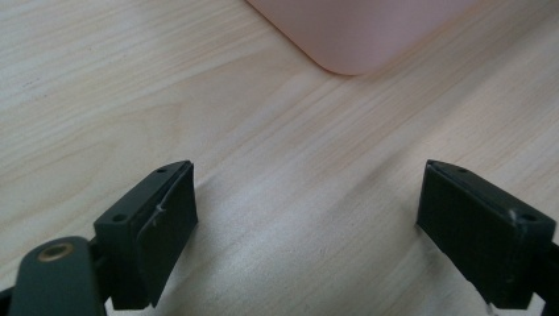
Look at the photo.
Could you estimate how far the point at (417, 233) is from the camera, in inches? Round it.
4 inches.
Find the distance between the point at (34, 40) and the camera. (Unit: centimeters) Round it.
It's 13 centimeters away.
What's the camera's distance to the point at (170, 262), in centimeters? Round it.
I'd estimate 7 centimeters.
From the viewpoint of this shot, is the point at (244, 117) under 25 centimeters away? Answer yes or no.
Yes.
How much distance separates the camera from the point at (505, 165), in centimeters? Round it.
Roughly 12 centimeters from the viewpoint.
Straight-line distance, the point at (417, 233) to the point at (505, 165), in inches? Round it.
Just about 2 inches.
